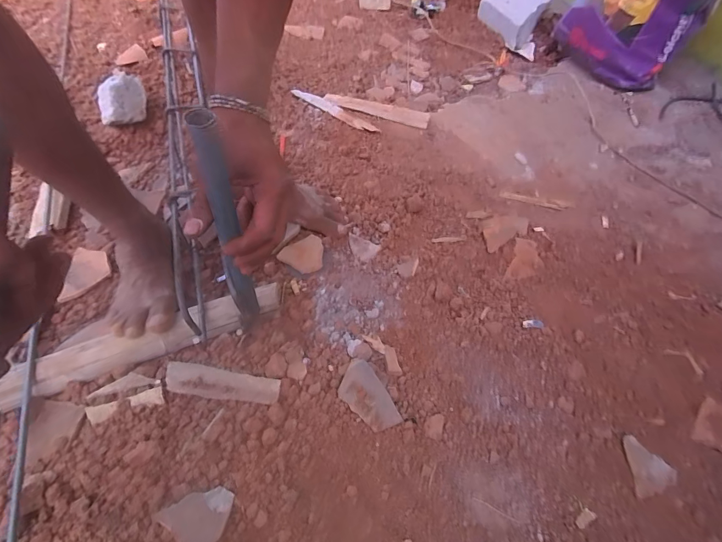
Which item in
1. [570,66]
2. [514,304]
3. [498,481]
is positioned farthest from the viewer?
[570,66]

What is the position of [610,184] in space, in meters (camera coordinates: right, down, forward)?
(0.505, -0.175, 0.765)

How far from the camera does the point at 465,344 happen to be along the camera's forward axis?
531mm

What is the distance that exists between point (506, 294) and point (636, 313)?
0.626 ft

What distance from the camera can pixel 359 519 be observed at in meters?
0.41

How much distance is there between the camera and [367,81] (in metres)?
1.00

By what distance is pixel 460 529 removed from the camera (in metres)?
0.40

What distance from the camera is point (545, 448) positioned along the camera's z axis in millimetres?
446

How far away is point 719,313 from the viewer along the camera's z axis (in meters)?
0.57

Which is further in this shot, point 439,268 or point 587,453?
point 439,268

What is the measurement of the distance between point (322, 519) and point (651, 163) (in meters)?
0.93

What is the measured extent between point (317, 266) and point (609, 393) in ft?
1.47

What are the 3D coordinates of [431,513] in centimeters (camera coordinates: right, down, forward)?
(7.5, 25.8, 40.3)

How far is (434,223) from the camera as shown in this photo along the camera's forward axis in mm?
674

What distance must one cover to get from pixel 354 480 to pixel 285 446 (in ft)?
0.29

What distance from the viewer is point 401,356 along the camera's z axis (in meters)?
0.52

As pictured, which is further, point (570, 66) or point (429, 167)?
point (570, 66)

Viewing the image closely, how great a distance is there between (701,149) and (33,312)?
1.15m

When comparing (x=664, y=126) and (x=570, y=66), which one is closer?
(x=664, y=126)

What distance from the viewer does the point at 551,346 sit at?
0.52 meters

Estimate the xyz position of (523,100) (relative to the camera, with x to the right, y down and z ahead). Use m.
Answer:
(0.412, -0.432, 0.960)

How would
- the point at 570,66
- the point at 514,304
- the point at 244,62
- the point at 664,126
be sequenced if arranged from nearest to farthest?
the point at 244,62
the point at 514,304
the point at 664,126
the point at 570,66

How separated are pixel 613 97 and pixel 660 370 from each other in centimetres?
78.7
